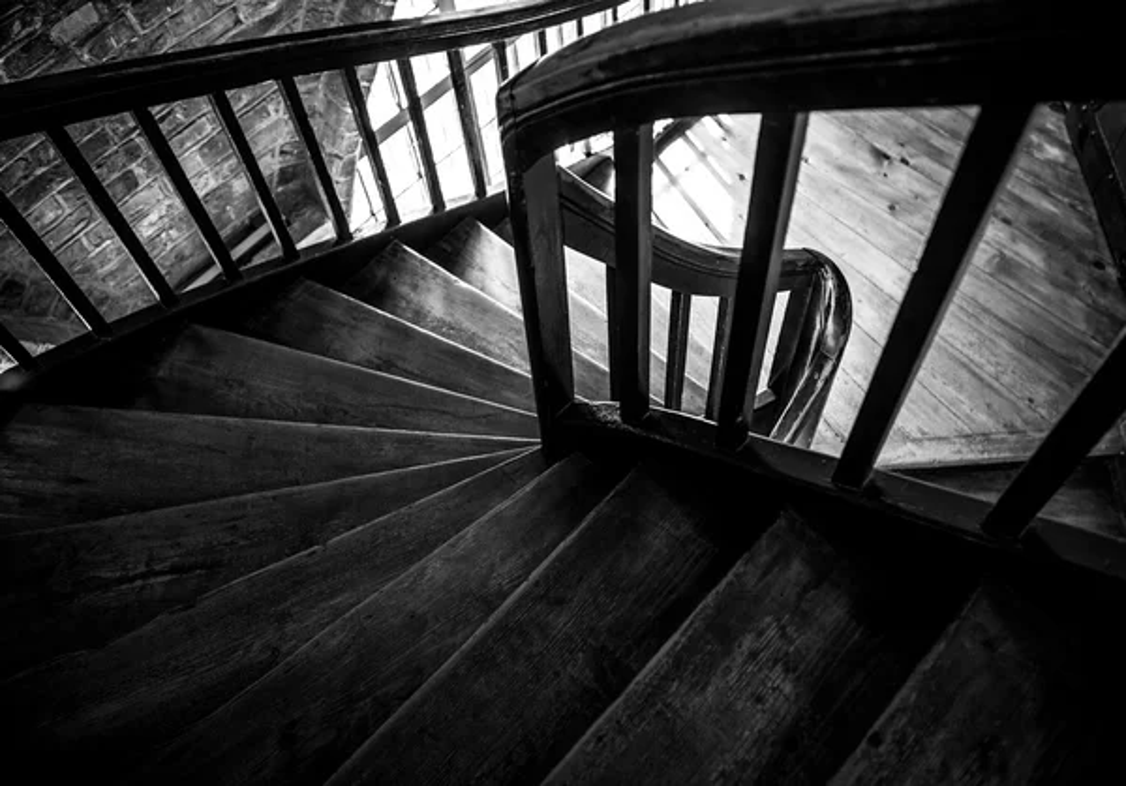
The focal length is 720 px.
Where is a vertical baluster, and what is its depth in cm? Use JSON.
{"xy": [935, 282], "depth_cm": 110.4}
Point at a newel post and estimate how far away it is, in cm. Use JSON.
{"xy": [543, 289], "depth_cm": 171.4}
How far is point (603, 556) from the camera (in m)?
1.584
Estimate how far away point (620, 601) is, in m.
1.510
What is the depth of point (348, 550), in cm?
188.1
